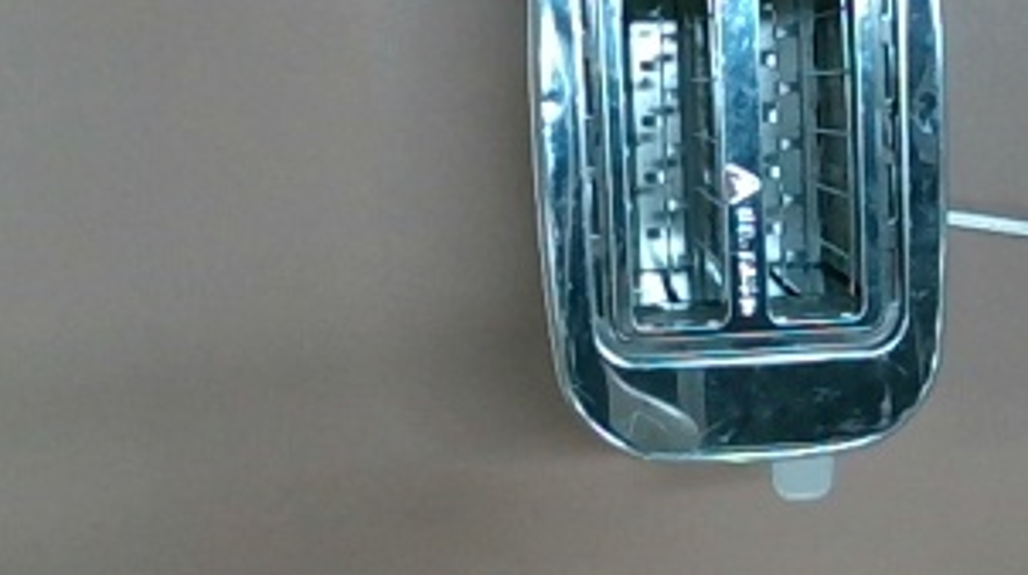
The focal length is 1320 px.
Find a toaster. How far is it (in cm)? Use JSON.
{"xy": [736, 28], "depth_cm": 49.6}
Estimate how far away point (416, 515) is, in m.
0.70
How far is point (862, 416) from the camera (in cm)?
51.2
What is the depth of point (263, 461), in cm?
69.2
